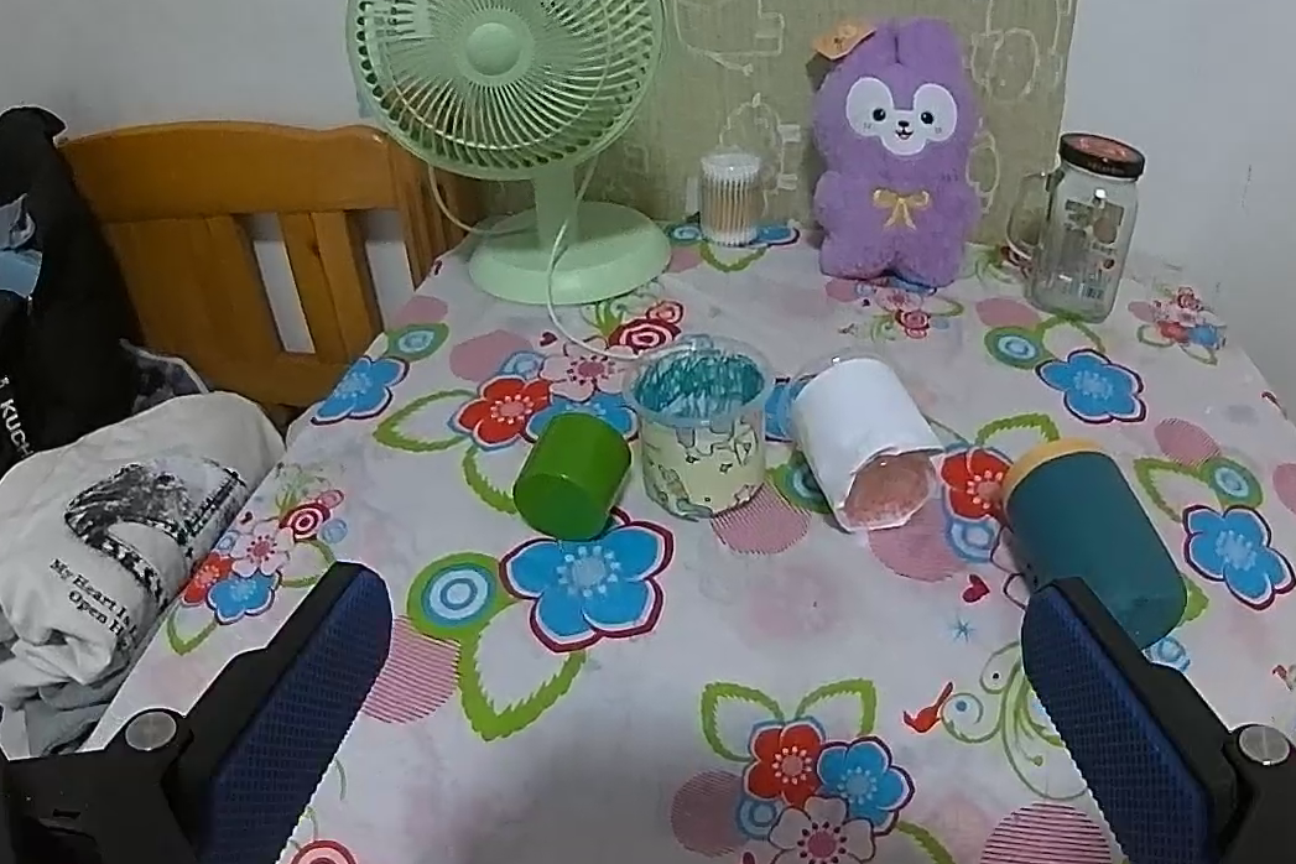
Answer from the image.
Query: Is the width of the small container at pixel (703,390) above 200 millimeters?
Result: no
Query: Report the longest visible dimension of the small container at pixel (703,390). Answer in mm. No need to be exact.
Result: 99 millimeters
Query: From where this photo was taken, how far away is the purple plush toy? Answer in mm. No need to be exact.
Result: 594 millimeters
